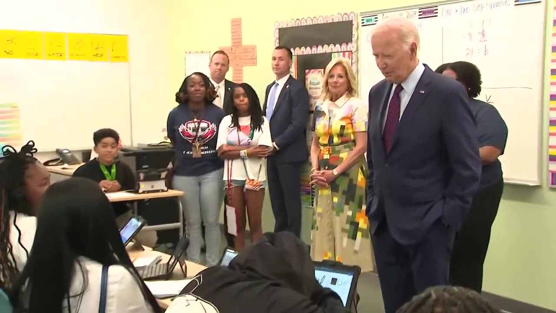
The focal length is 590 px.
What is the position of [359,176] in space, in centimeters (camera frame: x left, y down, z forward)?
(-57, 14, 409)

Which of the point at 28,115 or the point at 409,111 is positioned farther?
the point at 28,115

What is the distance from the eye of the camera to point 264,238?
4.86 feet

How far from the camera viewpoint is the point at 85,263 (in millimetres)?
1711

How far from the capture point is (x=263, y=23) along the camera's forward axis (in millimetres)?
5559

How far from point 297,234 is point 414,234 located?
2.53m

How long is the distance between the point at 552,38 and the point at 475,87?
2.05 ft

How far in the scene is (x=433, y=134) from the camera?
2230 millimetres

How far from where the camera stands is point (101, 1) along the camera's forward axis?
661cm

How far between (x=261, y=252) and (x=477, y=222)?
2.02 metres

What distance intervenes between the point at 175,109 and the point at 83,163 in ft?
6.87

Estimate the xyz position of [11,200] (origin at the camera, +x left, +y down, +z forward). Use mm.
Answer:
(1106, 183, 2432)

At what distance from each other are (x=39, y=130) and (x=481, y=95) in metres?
4.63

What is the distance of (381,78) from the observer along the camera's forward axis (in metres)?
4.44

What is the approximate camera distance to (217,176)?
4.66 meters

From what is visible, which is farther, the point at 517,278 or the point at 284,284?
the point at 517,278

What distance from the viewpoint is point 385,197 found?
7.69 feet

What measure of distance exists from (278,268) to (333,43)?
363cm

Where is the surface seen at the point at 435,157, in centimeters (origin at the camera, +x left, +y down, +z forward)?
(-61, 0, 227)

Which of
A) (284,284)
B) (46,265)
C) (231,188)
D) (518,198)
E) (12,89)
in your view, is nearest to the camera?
(284,284)

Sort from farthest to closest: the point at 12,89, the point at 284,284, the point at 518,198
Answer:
1. the point at 12,89
2. the point at 518,198
3. the point at 284,284

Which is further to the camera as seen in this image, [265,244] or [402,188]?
[402,188]

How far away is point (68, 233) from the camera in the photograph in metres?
1.70
